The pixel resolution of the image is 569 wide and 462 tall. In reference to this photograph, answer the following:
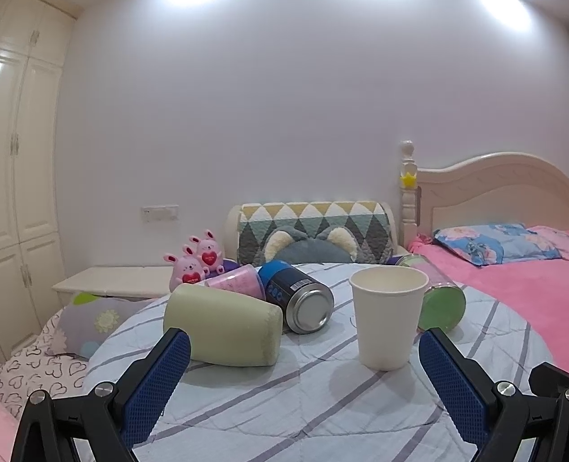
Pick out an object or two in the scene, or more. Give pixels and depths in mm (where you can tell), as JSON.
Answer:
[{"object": "pale green cup", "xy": [224, 327], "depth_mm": 230}, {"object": "dark blue can", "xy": [298, 296], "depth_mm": 300}, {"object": "pink bed", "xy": [556, 296]}, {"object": "patterned cushion", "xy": [316, 231], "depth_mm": 1150}, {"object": "pink cup", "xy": [235, 283], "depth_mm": 350}, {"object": "striped quilt", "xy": [309, 426], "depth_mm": 165}]

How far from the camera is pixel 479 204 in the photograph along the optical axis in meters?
1.235

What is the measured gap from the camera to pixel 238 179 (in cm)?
136.0

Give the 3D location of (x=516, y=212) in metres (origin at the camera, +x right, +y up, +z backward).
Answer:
(1.377, 0.140, -1.227)

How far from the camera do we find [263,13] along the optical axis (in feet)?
3.899

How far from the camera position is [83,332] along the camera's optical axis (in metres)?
0.859

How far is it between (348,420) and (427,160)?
4.548 ft

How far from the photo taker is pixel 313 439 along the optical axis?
5.97 inches

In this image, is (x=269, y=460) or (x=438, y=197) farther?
(x=438, y=197)

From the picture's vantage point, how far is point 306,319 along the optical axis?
0.993 ft

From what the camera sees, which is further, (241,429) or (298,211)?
(298,211)

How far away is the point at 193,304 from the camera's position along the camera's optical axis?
241 mm

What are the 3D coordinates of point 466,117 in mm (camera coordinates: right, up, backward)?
(988, 653, -1195)

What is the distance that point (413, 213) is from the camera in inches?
50.07

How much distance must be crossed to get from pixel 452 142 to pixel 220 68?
4.224 ft

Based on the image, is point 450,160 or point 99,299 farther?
point 450,160

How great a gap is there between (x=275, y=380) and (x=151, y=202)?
1440 mm

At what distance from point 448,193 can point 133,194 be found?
1721 mm
